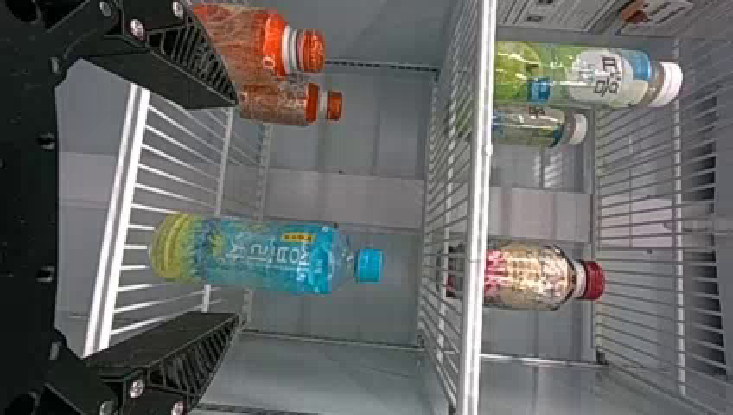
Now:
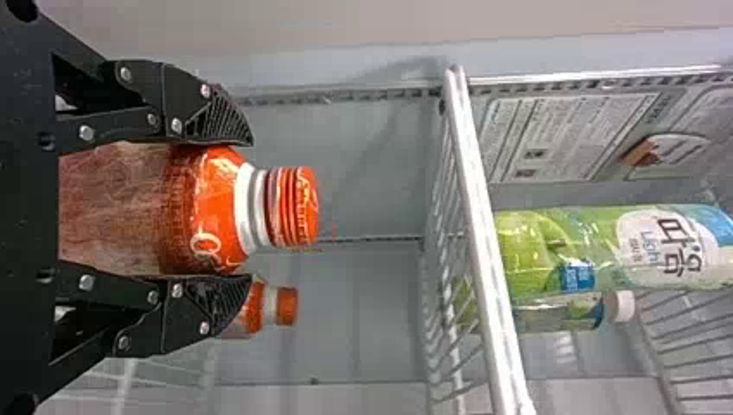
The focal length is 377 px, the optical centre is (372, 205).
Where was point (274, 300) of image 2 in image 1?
[325, 99]
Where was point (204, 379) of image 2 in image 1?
[263, 161]
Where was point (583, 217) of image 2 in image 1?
[556, 50]
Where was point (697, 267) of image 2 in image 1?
[615, 90]
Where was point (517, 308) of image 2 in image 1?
[501, 124]
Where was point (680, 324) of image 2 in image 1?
[620, 157]
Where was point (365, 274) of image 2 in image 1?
[387, 96]
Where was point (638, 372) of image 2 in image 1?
[580, 190]
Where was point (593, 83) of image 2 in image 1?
out of view
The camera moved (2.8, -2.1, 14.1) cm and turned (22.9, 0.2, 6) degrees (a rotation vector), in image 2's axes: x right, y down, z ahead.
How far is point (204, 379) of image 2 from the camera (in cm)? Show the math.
Same point in image 1: (263, 161)
Lens distortion: small
With the camera's turn undone = (263, 161) rotated by (-22.9, -0.2, -6) degrees = (261, 327)
Shift in x = 261 - 204 = 57 px
Pixels from centre = 261 - 372 = -111 px
Depth = (focal length × move right - pixels from centre × move ahead) / shift = (377 × 2.8 - (-111) × 14.1) / 57 = (1055.6 - (-1565.1)) / 57 = 2620.7 / 57 = 46.0 cm
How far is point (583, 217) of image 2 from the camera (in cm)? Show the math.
Same point in image 1: (556, 50)
Lens distortion: small
With the camera's turn undone = (556, 50) rotated by (-22.9, -0.2, -6) degrees = (531, 192)
Shift in x = 531 - 583 = -52 px
Pixels from centre = 531 - 372 = 159 px
Depth = (focal length × move right - pixels from centre × move ahead) / shift = (377 × 2.8 - 159 × 14.1) / (-52) = (1055.6 - 2241.9) / (-52) = -1186.3 / (-52) = 22.8 cm
